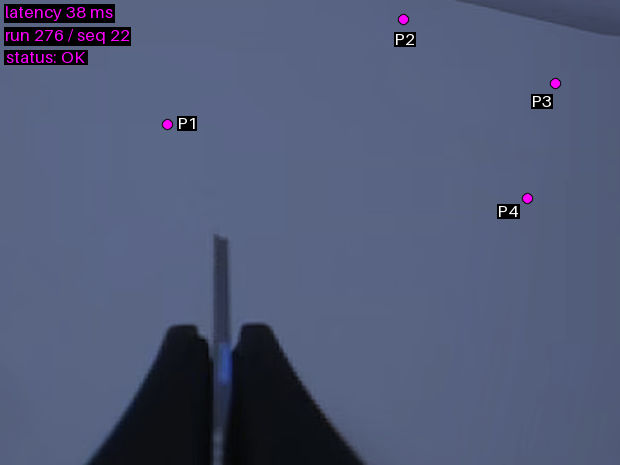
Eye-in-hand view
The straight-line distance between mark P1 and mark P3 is 30.0 centimeters.
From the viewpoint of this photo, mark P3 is 66.1 centimeters away.
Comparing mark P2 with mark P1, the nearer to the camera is mark P1.
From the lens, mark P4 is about 55.2 centimeters away.
